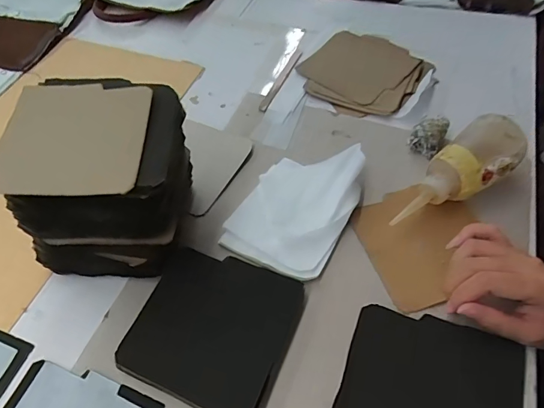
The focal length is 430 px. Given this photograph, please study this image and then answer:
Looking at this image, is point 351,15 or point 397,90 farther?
point 351,15

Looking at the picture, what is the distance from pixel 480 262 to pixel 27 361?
412mm

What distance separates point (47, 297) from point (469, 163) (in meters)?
0.448

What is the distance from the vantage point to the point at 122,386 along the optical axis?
1.193 feet

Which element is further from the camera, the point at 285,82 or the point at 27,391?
the point at 285,82

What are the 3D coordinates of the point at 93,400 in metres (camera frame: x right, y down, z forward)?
(-0.152, 0.167, 0.354)

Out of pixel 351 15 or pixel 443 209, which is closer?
pixel 443 209

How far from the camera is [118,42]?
0.678 meters

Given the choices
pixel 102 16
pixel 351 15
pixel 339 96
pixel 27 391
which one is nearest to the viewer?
pixel 27 391

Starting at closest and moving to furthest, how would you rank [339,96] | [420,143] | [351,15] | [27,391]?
[27,391]
[420,143]
[339,96]
[351,15]

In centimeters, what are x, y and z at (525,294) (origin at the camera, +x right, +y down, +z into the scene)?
(20.3, 7.3, 35.9)

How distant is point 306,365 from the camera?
38.9 cm

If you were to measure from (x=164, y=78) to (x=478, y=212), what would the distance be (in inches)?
18.61

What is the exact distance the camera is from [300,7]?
2.627 feet

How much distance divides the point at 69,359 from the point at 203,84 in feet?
1.278

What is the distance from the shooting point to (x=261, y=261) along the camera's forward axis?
1.426 ft

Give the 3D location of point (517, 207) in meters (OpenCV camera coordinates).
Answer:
(0.278, 0.004, 0.505)

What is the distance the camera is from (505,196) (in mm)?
502

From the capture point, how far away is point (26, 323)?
0.395 meters

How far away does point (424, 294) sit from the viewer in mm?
418

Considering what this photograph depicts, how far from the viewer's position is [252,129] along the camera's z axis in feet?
1.868

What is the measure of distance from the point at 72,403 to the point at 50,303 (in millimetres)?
103

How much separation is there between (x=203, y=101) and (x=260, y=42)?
15.0 centimetres
